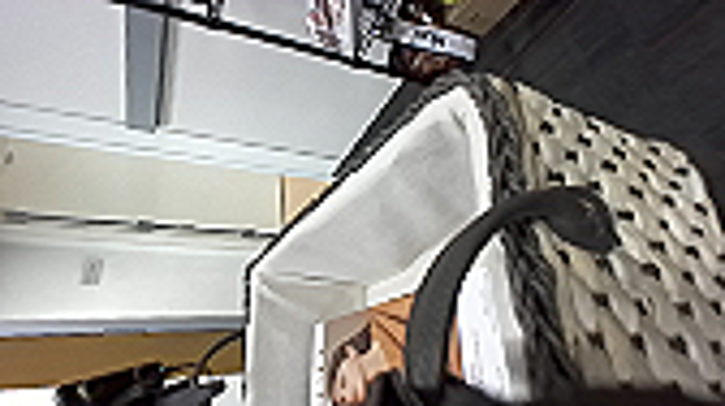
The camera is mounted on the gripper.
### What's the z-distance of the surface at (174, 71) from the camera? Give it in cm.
149.2 centimetres

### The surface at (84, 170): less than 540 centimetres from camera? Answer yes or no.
yes

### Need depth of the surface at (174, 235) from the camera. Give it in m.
2.827 metres

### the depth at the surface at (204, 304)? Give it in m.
2.805 metres

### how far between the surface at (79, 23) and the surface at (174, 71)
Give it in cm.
32.4 centimetres

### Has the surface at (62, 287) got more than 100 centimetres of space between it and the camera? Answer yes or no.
yes

